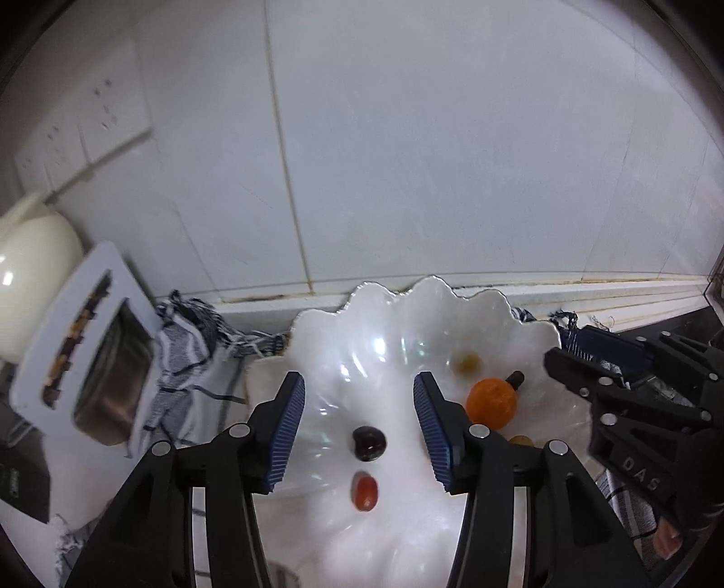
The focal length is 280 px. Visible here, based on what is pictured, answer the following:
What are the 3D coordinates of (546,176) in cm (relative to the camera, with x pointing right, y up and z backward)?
(17.0, 11.9, -19.0)

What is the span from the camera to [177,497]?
1.93 inches

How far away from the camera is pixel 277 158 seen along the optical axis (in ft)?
0.599

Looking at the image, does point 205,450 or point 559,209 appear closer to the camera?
point 205,450

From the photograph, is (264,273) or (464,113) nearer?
(464,113)

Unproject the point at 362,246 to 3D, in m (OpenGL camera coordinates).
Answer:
(0.003, 0.055, -0.248)

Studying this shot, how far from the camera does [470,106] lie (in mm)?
153

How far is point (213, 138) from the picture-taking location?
0.163m

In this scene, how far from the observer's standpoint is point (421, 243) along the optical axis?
24.7 cm

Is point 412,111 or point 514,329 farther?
point 514,329

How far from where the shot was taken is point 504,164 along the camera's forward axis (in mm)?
187

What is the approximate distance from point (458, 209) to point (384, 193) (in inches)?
2.63

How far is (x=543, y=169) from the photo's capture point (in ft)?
0.607

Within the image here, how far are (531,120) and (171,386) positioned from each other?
41.4cm

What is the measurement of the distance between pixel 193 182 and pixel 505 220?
0.281 meters

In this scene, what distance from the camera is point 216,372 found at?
0.858 feet

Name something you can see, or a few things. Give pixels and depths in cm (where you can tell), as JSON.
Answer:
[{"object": "white toaster", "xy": [86, 343]}, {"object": "dark cherry", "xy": [369, 444], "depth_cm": 19.4}, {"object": "small red fruit", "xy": [364, 493], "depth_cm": 17.4}]

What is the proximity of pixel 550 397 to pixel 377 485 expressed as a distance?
16.8cm
